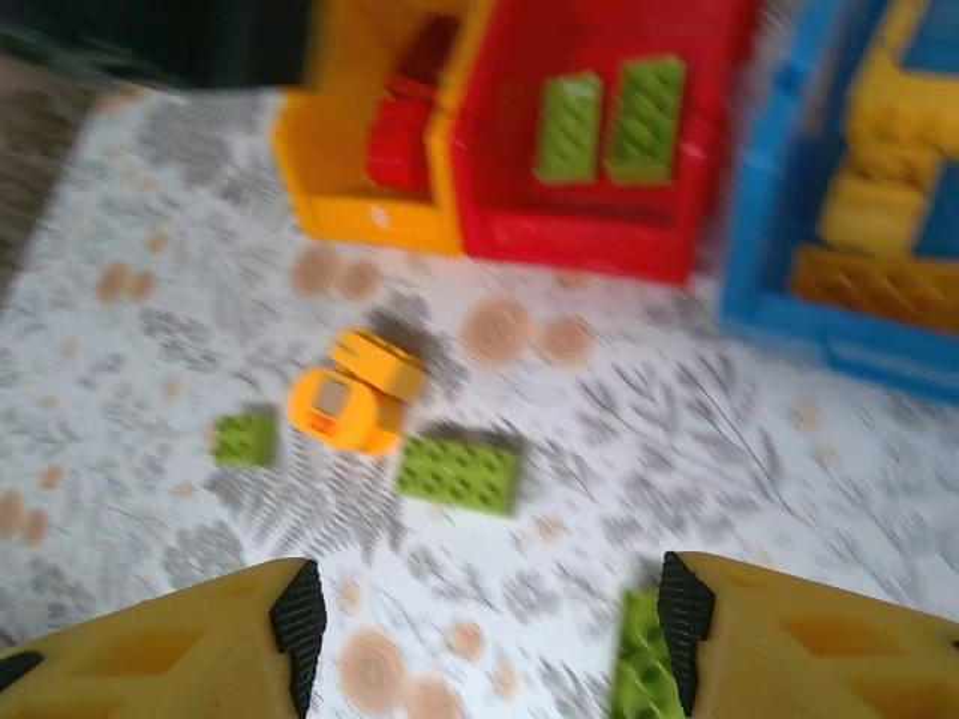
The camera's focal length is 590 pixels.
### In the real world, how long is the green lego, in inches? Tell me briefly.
around 2.6 in

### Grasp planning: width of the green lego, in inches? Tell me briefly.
Something like 1.3 in.

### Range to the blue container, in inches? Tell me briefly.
That's 8.7 in.

